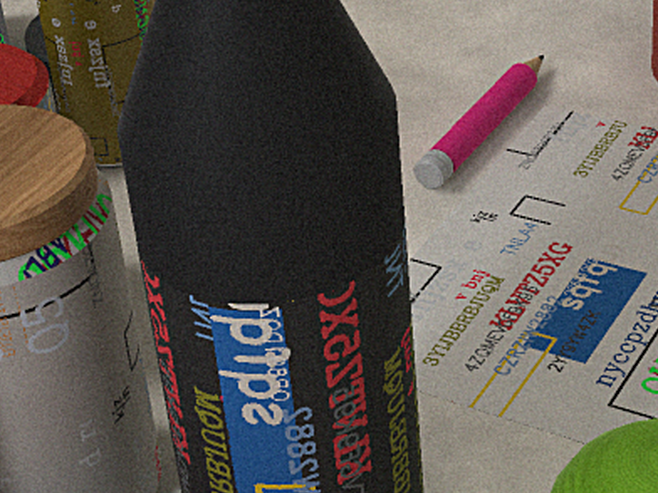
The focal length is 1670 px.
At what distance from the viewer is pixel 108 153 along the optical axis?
30.47 inches

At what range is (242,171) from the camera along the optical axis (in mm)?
417

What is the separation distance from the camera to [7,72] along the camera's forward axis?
2.096 ft

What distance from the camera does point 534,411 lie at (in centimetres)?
62.1

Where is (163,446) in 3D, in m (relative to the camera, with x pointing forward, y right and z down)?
(0.621, -0.062, 0.075)

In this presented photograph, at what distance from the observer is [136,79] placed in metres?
0.434

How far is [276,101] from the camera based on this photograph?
41.4 centimetres

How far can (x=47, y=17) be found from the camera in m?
0.742

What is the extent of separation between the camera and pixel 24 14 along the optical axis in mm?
924

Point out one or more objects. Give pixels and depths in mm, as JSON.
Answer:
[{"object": "marker", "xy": [477, 124], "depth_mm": 763}, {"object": "bottle", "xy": [272, 240], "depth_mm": 427}]
